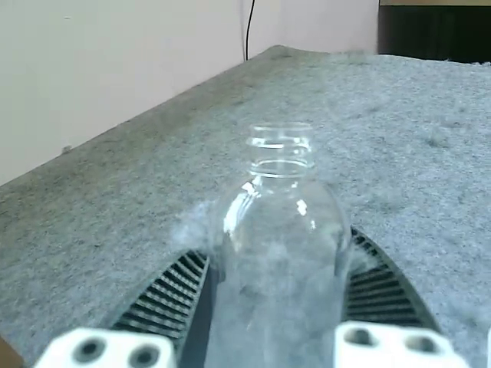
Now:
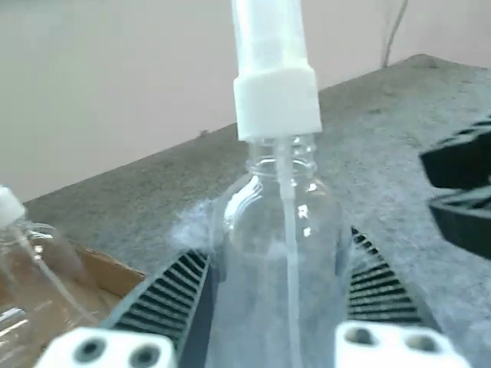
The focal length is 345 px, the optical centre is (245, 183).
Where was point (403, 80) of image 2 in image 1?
[262, 71]
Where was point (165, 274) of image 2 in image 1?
on the gripper
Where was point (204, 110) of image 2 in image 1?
[62, 124]
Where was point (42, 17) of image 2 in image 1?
out of view
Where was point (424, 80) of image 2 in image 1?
[279, 69]
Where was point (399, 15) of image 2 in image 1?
[249, 10]
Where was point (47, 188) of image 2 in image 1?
out of view
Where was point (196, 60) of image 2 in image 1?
[40, 71]
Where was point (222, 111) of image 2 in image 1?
[83, 122]
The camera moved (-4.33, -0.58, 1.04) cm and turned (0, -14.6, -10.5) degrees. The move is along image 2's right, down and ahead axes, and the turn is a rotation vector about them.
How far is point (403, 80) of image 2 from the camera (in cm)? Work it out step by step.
Same point in image 1: (262, 71)
Lens distortion: small
With the camera's turn undone = (262, 71) rotated by (0, 14.6, 10.5) degrees = (375, 78)
Disparity in x = 375 − 403 = -28 px
Pixels from centre = 375 − 245 = 130 px
Depth = (focal length × move right − pixels from centre × move ahead) ÷ disparity = (345 × (-4.33) − 130 × 1.04) ÷ (-28) = (-1493.85 − 135.2) ÷ (-28) = -1629.05 ÷ (-28) = 58.2 cm
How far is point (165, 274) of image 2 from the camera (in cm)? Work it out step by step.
Same point in image 1: it moves with the camera, so can't triangulate
Depth by eye ≈ 10.4 cm
